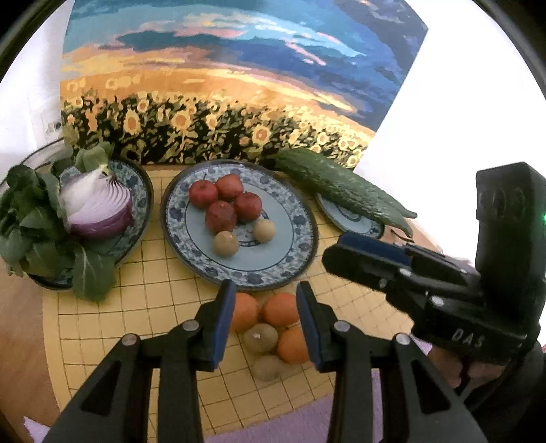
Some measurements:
Please tell me whether the spot at pixel x=279, y=200 or the spot at pixel x=417, y=220 is farther from the camera. spot at pixel x=417, y=220
Depth estimate for the spot at pixel x=300, y=365, please. [inches] Just the number. 6.4
In terms of depth, which comes first from the camera: the spot at pixel x=367, y=264 or the spot at pixel x=214, y=340? spot at pixel x=214, y=340
What's the camera depth reading for the spot at pixel x=198, y=100? [inches] Just the number. 7.9
Tell me the distance between the camera and the spot at pixel x=272, y=310. [inches] Just the number. 6.3
How far apart, point to point, are the spot at pixel x=214, y=340 and the spot at pixel x=367, y=264? [inches] Just the number. 3.4
